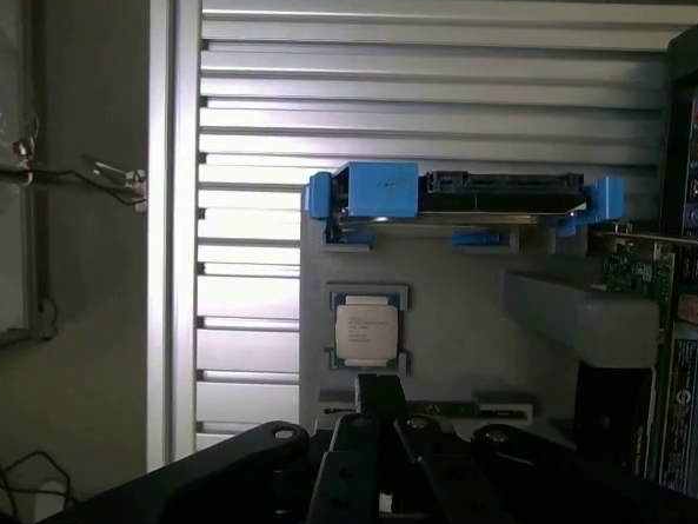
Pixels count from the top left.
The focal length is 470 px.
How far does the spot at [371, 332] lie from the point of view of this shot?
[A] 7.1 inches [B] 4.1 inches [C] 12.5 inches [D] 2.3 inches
C

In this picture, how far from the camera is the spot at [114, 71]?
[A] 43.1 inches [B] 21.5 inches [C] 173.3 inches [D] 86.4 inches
A

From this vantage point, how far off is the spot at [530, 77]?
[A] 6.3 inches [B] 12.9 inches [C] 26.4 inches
B

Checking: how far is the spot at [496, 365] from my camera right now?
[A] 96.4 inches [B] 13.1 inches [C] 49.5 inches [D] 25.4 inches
B

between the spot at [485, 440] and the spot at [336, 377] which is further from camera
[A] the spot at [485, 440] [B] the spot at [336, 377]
B

